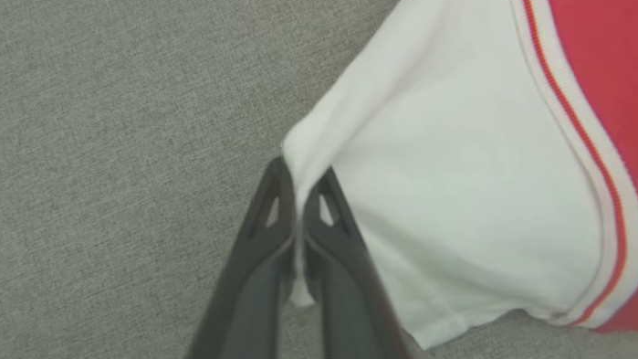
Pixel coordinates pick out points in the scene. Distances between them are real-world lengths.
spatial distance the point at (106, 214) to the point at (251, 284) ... 0.147 m.
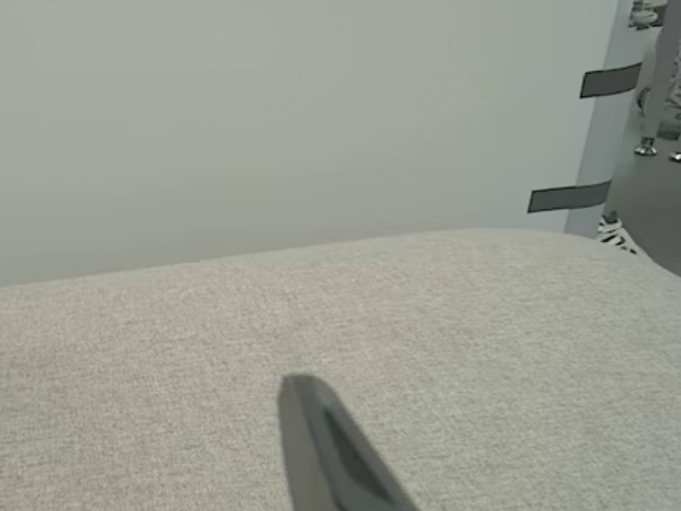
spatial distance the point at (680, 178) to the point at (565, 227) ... 1.138 m.
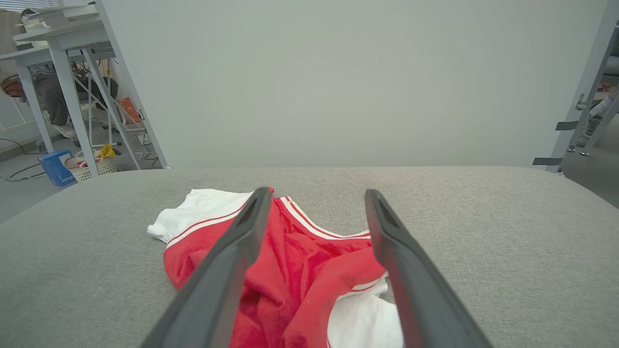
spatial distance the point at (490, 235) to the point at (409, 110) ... 0.393 m.
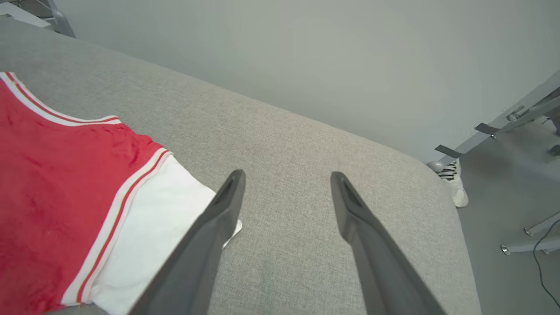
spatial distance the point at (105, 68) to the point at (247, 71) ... 0.299 m.
